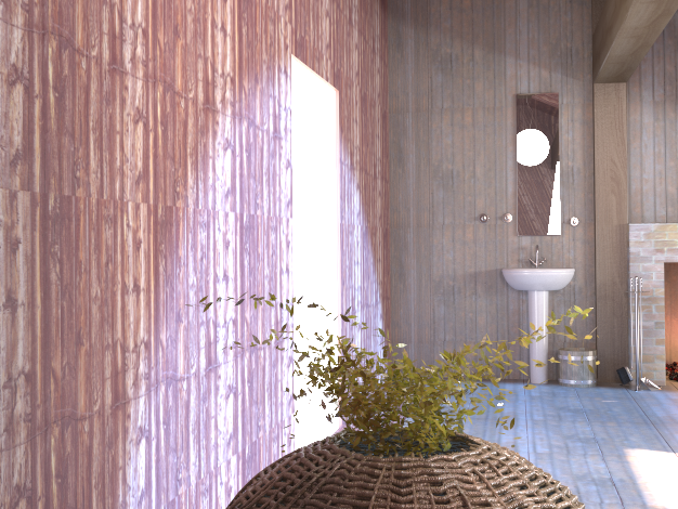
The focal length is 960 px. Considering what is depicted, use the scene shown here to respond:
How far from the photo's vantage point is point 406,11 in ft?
27.3

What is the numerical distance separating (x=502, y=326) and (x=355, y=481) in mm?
6609

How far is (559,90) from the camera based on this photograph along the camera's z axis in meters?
8.09

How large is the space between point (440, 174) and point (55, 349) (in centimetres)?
611

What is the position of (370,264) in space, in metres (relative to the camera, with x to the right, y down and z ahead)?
(0.24, 0.08, 7.35)

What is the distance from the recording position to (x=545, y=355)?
25.9ft

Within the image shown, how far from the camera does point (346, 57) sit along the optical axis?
6425mm

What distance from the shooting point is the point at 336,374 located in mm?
2008

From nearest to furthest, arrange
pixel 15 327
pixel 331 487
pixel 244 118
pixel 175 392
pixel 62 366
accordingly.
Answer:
pixel 331 487
pixel 15 327
pixel 62 366
pixel 175 392
pixel 244 118

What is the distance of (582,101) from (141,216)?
582 centimetres

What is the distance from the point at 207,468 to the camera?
3.63 meters

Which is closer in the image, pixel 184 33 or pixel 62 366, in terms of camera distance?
pixel 62 366

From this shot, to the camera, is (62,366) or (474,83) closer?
(62,366)

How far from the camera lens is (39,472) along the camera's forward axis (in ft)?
7.79

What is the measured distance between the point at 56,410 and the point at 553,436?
12.8 feet

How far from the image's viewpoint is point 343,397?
181 centimetres

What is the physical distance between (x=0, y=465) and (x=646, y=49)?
5528 millimetres

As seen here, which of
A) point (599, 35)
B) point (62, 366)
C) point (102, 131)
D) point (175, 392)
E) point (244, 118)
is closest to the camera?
point (62, 366)

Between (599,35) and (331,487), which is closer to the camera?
(331,487)

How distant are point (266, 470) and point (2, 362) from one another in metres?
0.69

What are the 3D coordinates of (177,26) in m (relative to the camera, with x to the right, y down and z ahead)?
(-0.57, -0.80, 3.33)

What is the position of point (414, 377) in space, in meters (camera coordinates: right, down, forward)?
(0.14, 0.23, 1.78)

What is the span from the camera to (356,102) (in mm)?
6815
